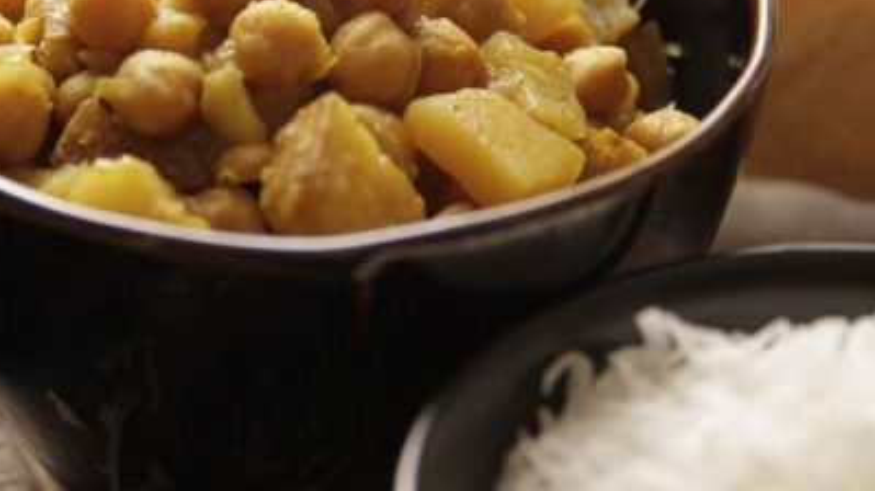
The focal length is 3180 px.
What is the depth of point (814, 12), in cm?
46.7
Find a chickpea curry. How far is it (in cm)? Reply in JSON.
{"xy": [283, 60], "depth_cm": 38.3}
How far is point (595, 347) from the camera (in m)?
0.37
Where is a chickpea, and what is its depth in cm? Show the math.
Pixel: (154, 93)
Endpoints: (97, 95), (200, 90)
Size in pixels = √((200 - 97)² + (95 - 90)²) = 103 px
Real size ≈ 1.2 cm
Depth = focal length · real size / size in pixels = 3180 · 1.2 / 103 = 37.0 cm
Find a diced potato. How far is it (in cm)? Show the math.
Pixel: (492, 145)
Endpoints: (404, 112), (577, 178)
Size in pixels = √((577 - 404)² + (178 - 112)²) = 185 px
Real size ≈ 2.2 cm
Depth = focal length · real size / size in pixels = 3180 · 2.2 / 185 = 37.8 cm
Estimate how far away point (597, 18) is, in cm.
42.8
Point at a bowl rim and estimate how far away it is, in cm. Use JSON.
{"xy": [259, 244], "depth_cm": 35.9}
